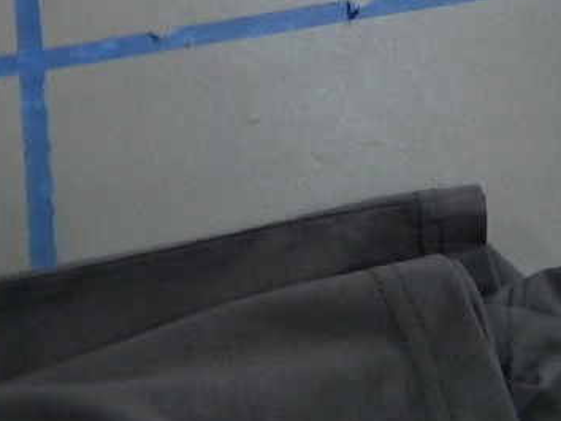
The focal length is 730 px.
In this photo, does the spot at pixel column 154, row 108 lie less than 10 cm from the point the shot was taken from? No
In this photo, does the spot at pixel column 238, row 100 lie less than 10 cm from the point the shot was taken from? No
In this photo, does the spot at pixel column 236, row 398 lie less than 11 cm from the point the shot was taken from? No
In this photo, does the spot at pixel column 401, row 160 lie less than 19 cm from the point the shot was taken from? No
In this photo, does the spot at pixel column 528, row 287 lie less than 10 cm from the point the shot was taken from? No
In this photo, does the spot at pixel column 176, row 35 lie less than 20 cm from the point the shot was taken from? No
